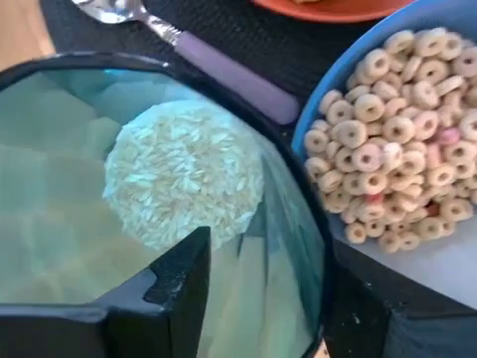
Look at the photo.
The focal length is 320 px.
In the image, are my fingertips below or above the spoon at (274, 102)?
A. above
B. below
B
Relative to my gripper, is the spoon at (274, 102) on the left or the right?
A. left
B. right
B
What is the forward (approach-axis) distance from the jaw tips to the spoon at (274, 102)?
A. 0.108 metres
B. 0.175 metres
A
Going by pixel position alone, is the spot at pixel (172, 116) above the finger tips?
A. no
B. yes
B
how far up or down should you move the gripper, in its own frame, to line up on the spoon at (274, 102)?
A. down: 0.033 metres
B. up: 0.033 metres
B
